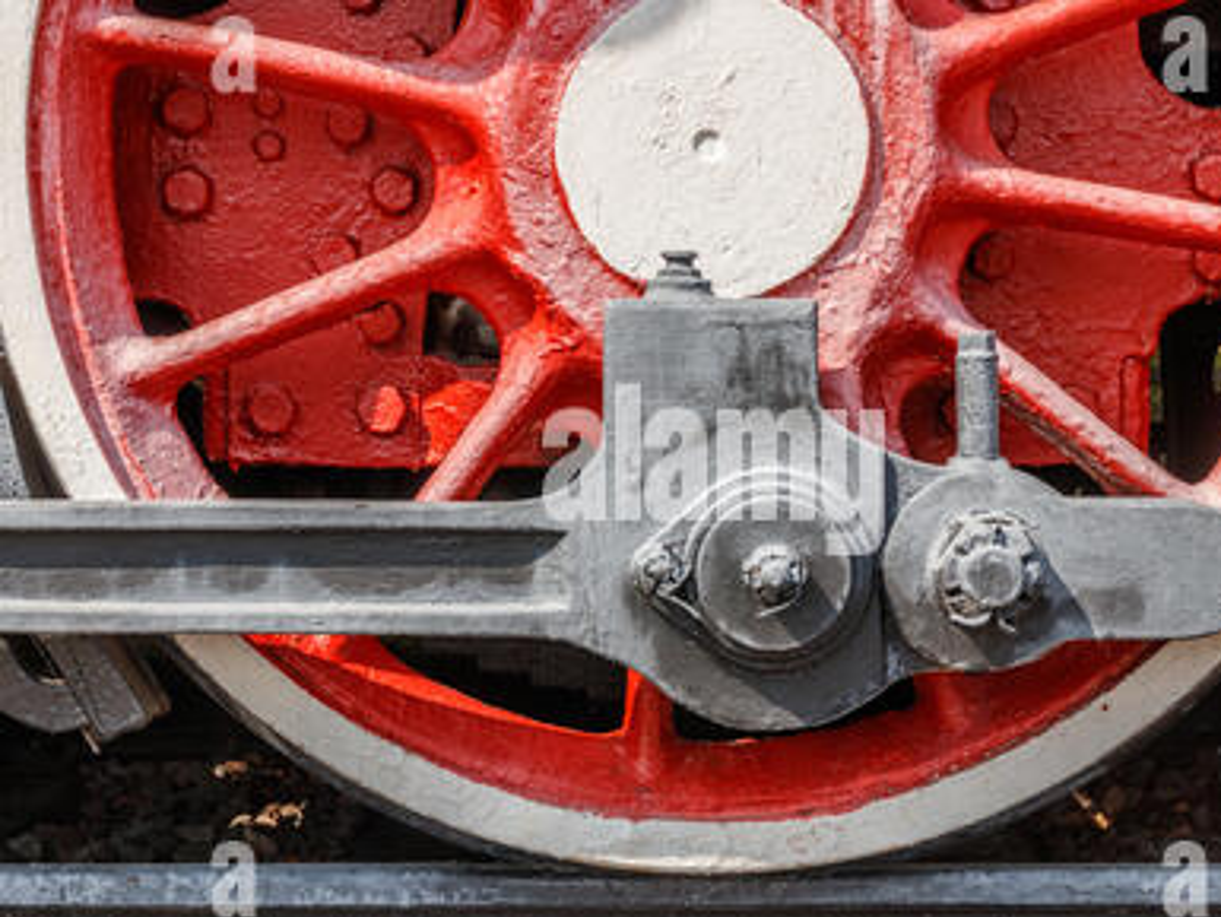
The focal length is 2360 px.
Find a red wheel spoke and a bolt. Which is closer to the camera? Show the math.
Red wheel spoke: at (1140, 214), depth ≈ 189.5 cm
Bolt: at (987, 572), depth ≈ 168.1 cm
Depths: 168.1 < 189.5
Closer: bolt
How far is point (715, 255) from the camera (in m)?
1.835
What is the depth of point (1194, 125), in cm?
203.1
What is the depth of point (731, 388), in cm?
172.1
